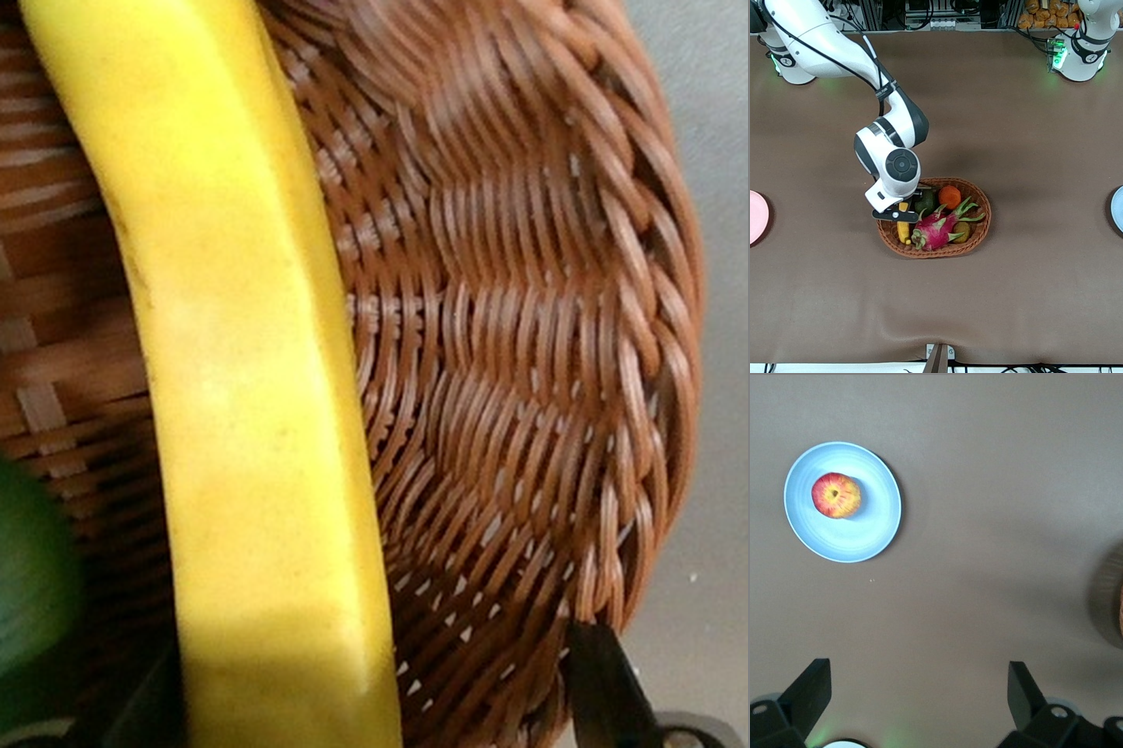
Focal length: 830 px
Am I supposed to move up or down in my camera frame to point at the banana seen at (239, 393)?
Answer:
Up.
What lateral offset separates the banana seen at (239, 393) from the gripper's fingertips? A rough figure will do.
Answer:
Left 0.02 m.
